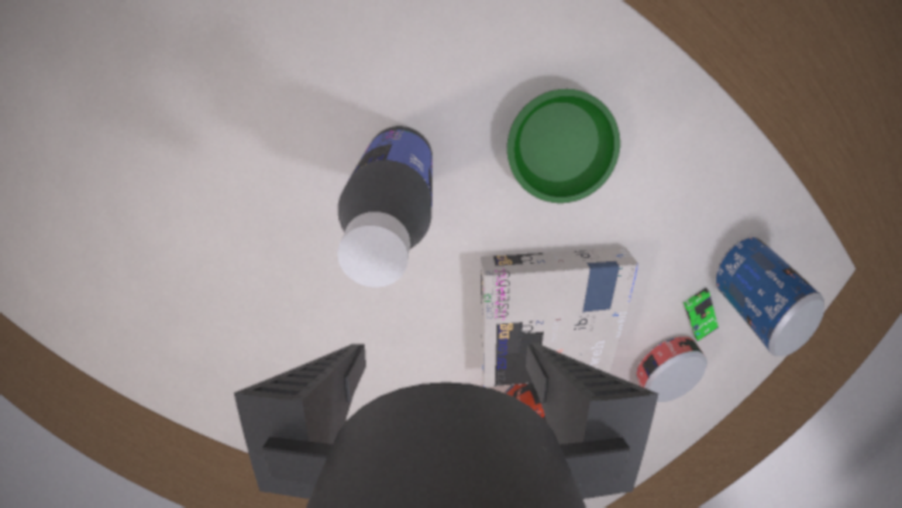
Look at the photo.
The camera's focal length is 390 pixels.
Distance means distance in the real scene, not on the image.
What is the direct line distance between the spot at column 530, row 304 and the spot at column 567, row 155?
0.123 m
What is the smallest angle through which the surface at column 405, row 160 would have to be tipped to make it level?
90 deg
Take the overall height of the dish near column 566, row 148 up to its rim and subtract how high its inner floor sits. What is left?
0.015 m
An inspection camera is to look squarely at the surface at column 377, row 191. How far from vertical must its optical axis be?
67 deg
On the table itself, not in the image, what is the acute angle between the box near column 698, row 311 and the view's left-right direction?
53 deg
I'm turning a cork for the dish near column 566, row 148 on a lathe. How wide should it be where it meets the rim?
0.077 m
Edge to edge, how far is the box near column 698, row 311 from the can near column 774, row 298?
0.011 m
